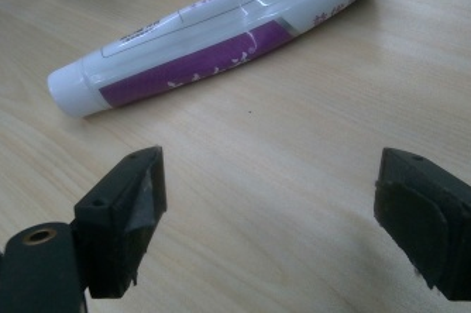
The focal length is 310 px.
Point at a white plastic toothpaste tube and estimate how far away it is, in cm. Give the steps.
Location: (234, 26)
Edge pixels: (204, 1), (232, 67)
Apparent size = sqrt((232 - 204)^2 + (67 - 1)^2) = 72 px
Physical size: about 3.7 cm
Distance = focal length * physical size / apparent size = 310 * 3.7 / 72 = 15.9 cm
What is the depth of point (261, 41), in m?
0.166
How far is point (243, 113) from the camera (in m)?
0.161
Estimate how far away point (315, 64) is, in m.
0.170
